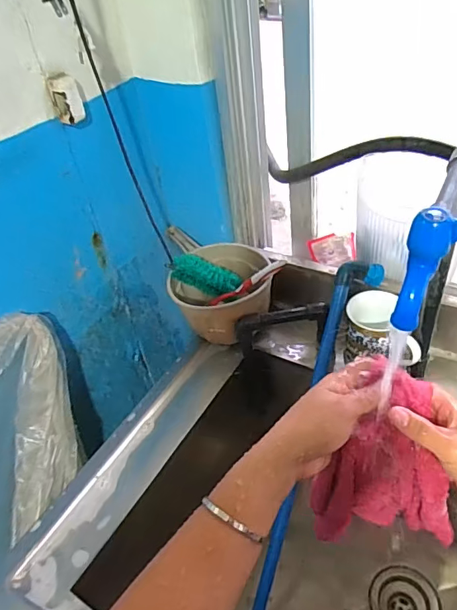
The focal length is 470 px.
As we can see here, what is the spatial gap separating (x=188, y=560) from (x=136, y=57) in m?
0.716

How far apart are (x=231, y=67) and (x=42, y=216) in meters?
0.369

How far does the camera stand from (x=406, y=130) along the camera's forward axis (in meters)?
0.754

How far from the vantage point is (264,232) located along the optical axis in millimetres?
986

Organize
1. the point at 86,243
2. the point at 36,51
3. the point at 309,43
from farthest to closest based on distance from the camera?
the point at 86,243, the point at 309,43, the point at 36,51

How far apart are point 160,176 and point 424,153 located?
462mm

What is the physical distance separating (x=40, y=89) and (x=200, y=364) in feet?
1.515

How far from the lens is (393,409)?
1.277 ft

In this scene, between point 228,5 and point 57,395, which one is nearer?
point 228,5

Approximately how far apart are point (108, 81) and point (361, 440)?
647mm

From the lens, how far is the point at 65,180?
72.4 centimetres

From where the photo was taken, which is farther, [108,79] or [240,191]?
[240,191]

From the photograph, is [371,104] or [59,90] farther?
[371,104]

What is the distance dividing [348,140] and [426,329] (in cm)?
35.5

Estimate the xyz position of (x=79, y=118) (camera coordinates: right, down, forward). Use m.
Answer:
(-0.212, -0.268, 0.683)

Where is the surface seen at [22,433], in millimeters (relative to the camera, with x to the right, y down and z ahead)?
(-318, 200, 735)

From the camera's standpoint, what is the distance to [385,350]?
2.177ft

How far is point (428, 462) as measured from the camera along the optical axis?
1.364 ft

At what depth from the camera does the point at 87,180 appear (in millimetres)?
749

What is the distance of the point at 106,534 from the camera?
1.964 feet

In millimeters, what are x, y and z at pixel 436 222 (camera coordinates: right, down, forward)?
(143, -57, 314)

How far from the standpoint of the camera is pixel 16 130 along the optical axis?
2.107 feet

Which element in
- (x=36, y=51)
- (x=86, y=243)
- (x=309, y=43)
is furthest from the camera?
(x=86, y=243)
